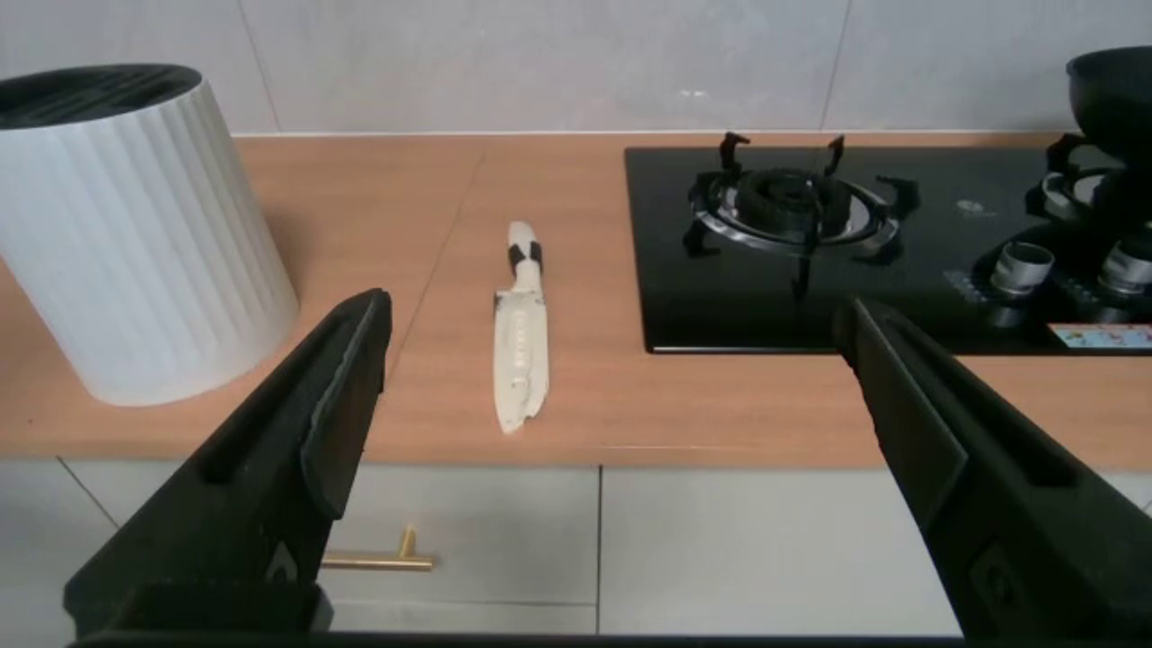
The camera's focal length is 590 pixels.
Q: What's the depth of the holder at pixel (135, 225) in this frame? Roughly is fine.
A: 36 cm
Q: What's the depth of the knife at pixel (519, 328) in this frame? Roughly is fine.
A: 43 cm
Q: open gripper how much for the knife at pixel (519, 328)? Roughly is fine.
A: 4 cm
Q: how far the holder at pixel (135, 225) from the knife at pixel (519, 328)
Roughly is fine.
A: 25 cm
